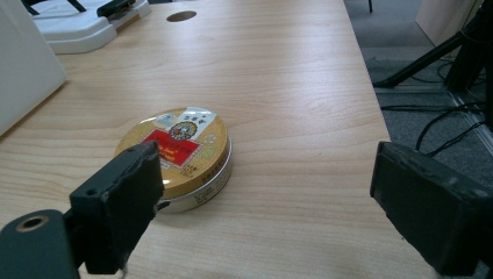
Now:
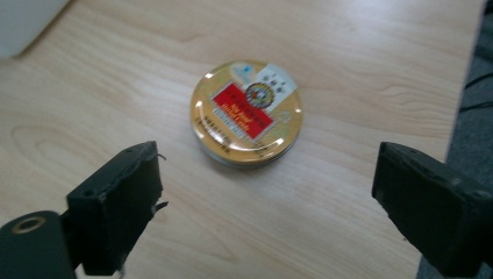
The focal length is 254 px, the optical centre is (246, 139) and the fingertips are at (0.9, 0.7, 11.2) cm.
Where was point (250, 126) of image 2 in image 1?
[176, 156]
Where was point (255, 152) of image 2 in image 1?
[184, 176]
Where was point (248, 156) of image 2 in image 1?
[177, 181]
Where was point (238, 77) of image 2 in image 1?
[161, 123]
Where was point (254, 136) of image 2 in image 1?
[181, 163]
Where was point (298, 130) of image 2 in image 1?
[225, 144]
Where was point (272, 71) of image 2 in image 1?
[192, 111]
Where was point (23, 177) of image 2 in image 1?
out of view
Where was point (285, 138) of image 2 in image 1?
[214, 154]
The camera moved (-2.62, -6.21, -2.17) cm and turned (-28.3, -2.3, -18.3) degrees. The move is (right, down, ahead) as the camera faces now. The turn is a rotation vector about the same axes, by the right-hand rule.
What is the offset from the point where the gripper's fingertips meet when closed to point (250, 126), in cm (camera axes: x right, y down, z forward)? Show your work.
In image 1: (176, 156)
Lens distortion: small
Corrected for the turn = (176, 156) rotated by (28.3, 2.3, 18.3) degrees = (199, 1)
Parallax in y = 1 - 126 = -125 px
Pixels from centre = 1 - 139 = -138 px
Depth = (focal length * move down - pixels from centre * move ahead) / parallax = (254 * (-6.21) - (-138) * (-2.17)) / (-125) = (-1577.34 - 299.46) / (-125) = -1876.8 / (-125) = 15.0 cm
Right of the camera = (x - centre x) * depth / focal length = (250 - 246) * 15.0 / 254 = 0.2 cm
Down from the camera = (y - centre y) * depth / focal length = (126 - 139) * 15.0 / 254 = -0.8 cm
Offset = (right, down, depth) - fingertips = (0.2, -0.8, 15.0) - (0.9, 0.7, 11.2) = (-0.7, -1.5, 3.8) cm
Between the fingers? no
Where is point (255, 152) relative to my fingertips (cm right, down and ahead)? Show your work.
In image 1: (184, 176)
Lens distortion: small
Corrected for the turn = (184, 176) rotated by (28.3, 2.3, 18.3) degrees = (203, 27)
Parallax in y = 27 - 152 = -125 px
Pixels from centre = 27 - 139 = -112 px
Depth = (focal length * move down - pixels from centre * move ahead) / parallax = (254 * (-6.21) - (-112) * (-2.17)) / (-125) = (-1577.34 - 243.04) / (-125) = -1820.38 / (-125) = 14.6 cm
Right of the camera = (x - centre x) * depth / focal length = (255 - 246) * 14.6 / 254 = 0.5 cm
Down from the camera = (y - centre y) * depth / focal length = (152 - 139) * 14.6 / 254 = 0.7 cm
Offset = (right, down, depth) - fingertips = (0.5, 0.7, 14.6) - (0.9, 0.7, 11.2) = (-0.4, 0.0, 3.4) cm
Between the fingers? no
